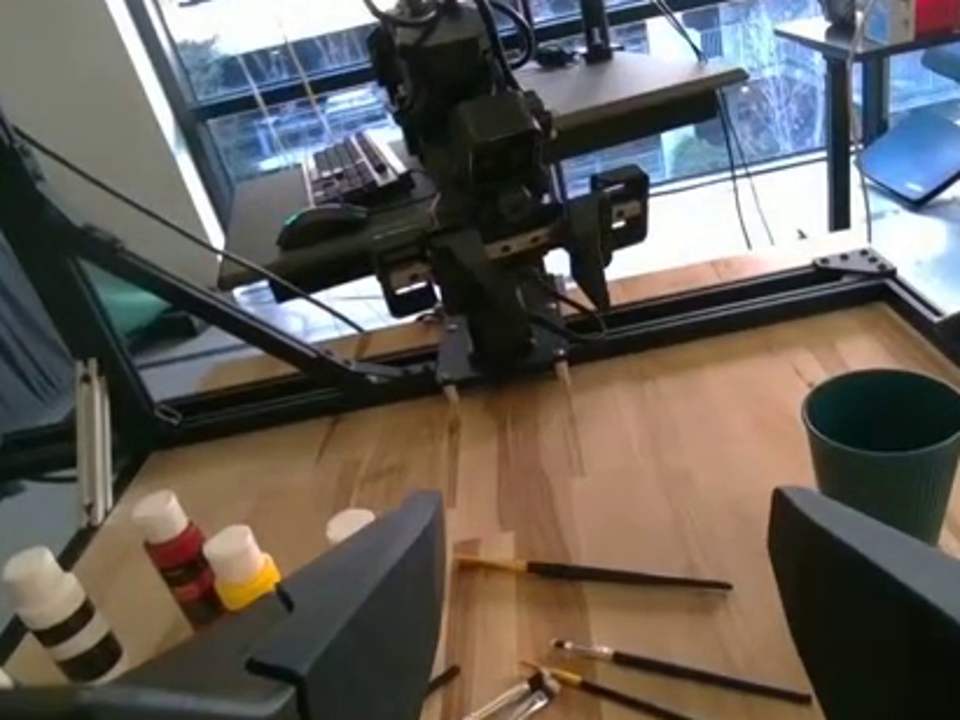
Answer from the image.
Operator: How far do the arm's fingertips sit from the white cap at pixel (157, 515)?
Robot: Around 17.3 inches
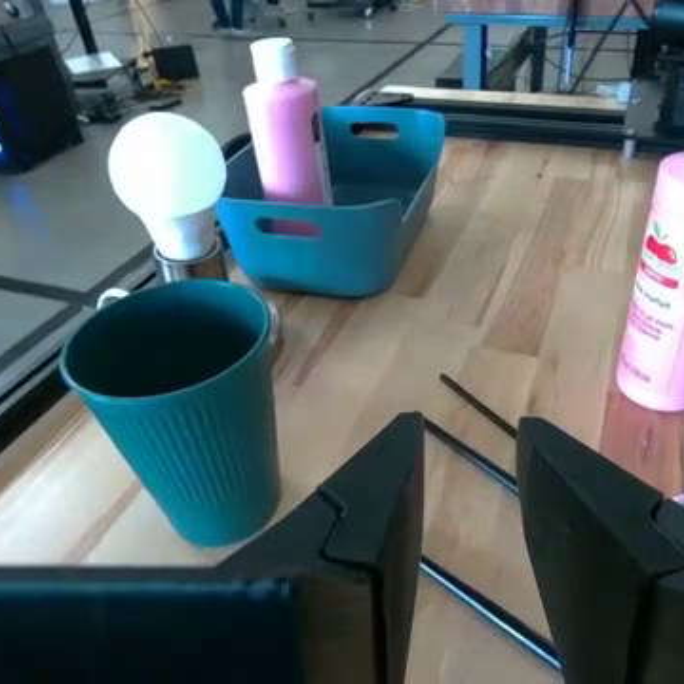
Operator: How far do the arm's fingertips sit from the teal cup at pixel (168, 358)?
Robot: Around 8.6 inches
